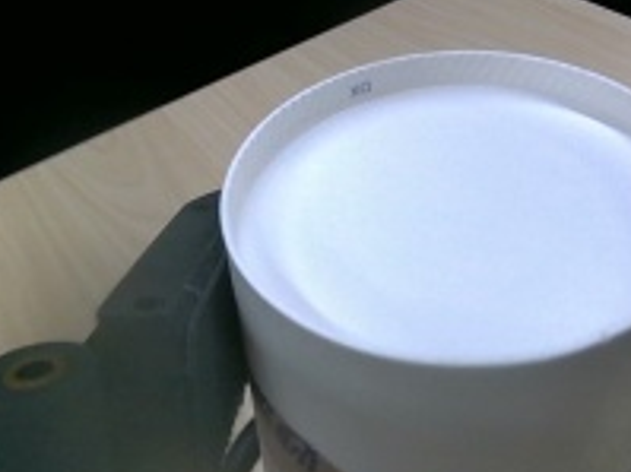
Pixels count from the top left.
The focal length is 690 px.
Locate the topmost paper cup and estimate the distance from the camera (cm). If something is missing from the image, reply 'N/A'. (464, 239), 7.3 cm
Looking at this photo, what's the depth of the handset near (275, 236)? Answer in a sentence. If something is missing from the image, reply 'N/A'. N/A
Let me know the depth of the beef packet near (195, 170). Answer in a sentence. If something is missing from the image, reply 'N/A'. N/A
